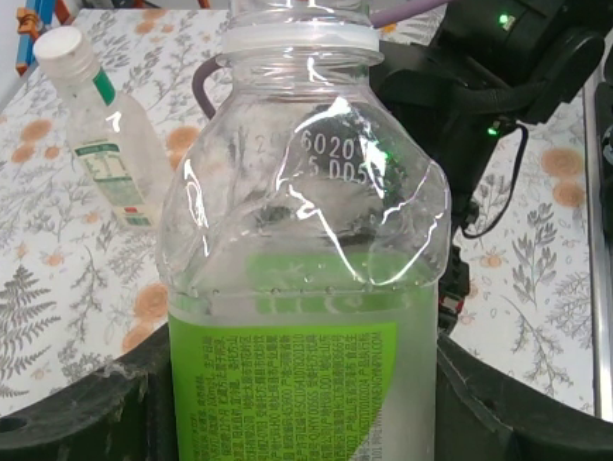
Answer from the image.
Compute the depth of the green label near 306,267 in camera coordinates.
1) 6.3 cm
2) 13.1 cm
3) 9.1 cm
3)
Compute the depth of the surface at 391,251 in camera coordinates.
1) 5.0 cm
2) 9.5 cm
2)
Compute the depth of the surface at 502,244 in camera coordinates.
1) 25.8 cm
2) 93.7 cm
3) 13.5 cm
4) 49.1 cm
4)
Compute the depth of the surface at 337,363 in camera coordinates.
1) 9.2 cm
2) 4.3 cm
1)
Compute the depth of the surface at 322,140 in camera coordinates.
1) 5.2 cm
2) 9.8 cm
2)
